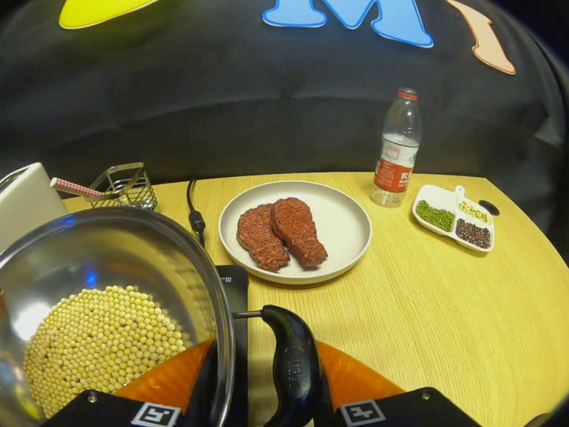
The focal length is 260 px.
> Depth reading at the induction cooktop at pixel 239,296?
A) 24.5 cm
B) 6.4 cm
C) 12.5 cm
A) 24.5 cm
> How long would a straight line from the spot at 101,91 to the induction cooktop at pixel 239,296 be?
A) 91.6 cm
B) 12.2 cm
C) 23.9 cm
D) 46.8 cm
D) 46.8 cm
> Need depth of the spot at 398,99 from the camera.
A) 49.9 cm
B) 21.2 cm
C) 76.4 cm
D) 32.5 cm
D) 32.5 cm
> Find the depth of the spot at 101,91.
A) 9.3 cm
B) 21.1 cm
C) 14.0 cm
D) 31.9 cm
D) 31.9 cm
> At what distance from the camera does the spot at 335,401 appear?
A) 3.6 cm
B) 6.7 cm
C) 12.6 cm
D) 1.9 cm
B) 6.7 cm
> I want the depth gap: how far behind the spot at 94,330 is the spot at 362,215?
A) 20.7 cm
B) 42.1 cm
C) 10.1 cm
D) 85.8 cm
A) 20.7 cm
